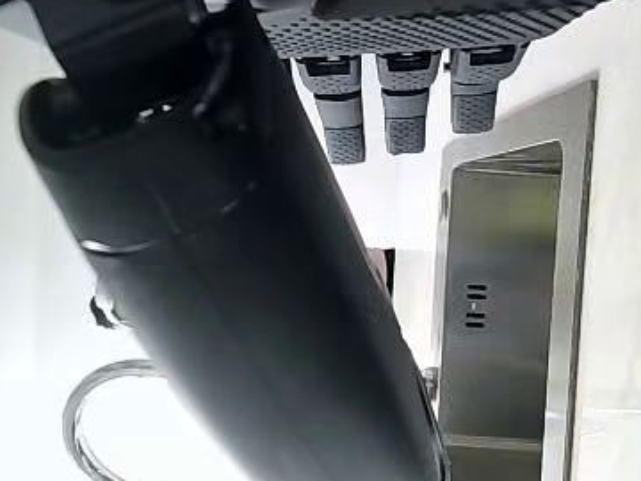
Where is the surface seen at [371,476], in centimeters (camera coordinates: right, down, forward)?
(0.8, 3.5, 8.4)

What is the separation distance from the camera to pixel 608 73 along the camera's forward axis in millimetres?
196

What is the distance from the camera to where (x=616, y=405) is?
0.186 metres

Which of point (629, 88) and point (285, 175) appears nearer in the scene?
point (285, 175)

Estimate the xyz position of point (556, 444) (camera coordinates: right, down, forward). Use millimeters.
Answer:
(102, 87, 235)

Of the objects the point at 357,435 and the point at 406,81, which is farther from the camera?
the point at 406,81

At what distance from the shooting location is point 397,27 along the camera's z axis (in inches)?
3.49

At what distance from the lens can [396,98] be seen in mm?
148

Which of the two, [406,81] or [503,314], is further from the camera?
[503,314]

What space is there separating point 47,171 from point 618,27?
203 mm

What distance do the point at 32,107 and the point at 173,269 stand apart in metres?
0.023

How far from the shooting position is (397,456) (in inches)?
3.32

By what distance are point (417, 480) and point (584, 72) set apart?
0.193m

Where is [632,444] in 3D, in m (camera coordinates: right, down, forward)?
(0.100, 0.065, 0.174)

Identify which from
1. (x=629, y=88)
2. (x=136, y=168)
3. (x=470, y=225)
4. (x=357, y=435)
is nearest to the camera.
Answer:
(x=136, y=168)

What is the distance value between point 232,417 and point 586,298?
181 millimetres

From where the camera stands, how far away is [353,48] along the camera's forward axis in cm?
10.0

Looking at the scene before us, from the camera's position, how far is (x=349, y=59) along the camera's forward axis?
0.122 metres

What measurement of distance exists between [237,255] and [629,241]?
16.5 centimetres

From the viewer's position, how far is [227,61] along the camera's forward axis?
5.7 cm

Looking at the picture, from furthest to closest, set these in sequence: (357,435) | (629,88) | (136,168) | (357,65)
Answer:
1. (629,88)
2. (357,65)
3. (357,435)
4. (136,168)

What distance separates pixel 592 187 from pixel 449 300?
31.2 cm

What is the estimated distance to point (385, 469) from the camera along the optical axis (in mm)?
84
